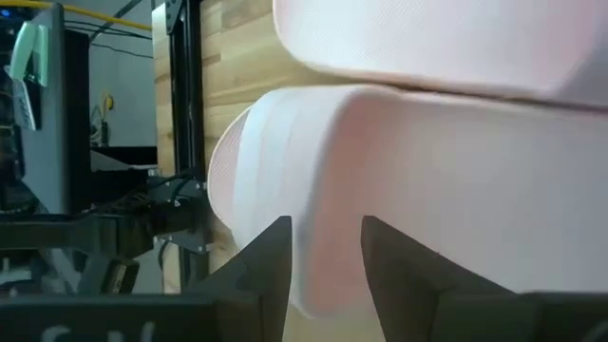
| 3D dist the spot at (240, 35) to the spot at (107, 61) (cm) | 336.0 |
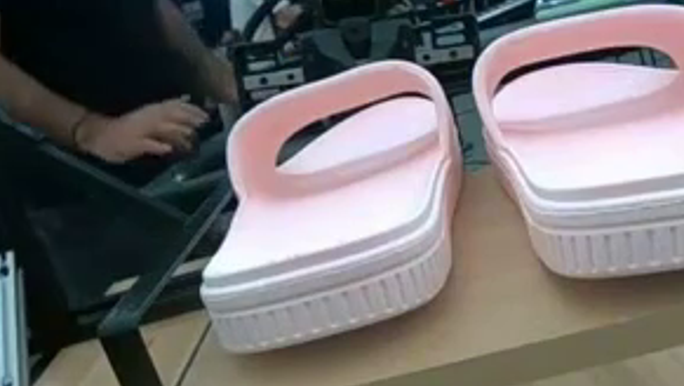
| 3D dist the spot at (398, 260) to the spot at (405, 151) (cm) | 11.7 |
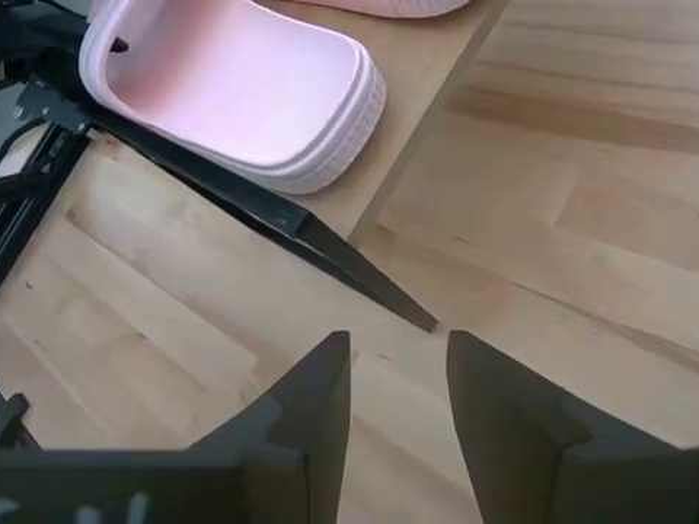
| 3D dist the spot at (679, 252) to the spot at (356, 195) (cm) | 20.9 |
